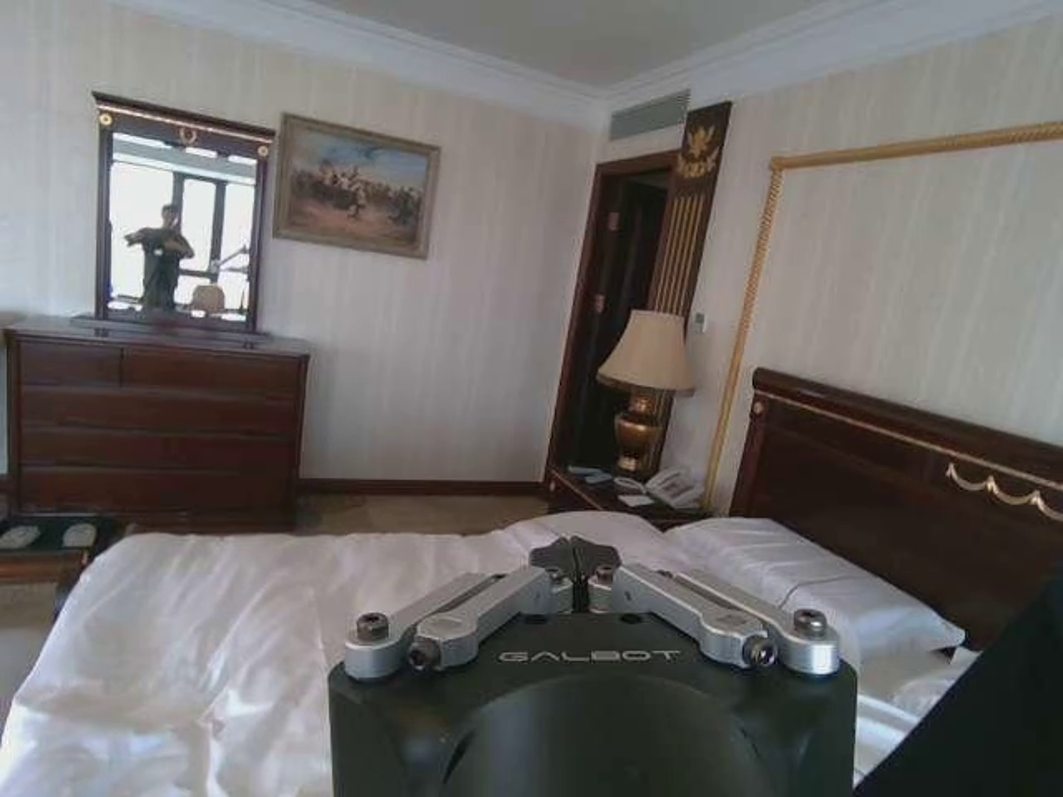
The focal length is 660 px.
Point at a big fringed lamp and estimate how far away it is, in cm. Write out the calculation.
Pixel: (648, 366)
Edge pixels: (616, 432), (680, 317)
Apparent span = √((680 − 616)² + (432 − 317)²) = 132 px
Real span ≈ 56.2 cm
Distance from the camera = focal length × real span ÷ apparent span = 660 × 56.2 ÷ 132 = 281.0 cm
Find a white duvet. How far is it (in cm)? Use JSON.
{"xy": [175, 681], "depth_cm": 114.9}
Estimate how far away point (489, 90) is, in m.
3.52
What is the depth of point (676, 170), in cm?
307.4
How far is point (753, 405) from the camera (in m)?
2.48
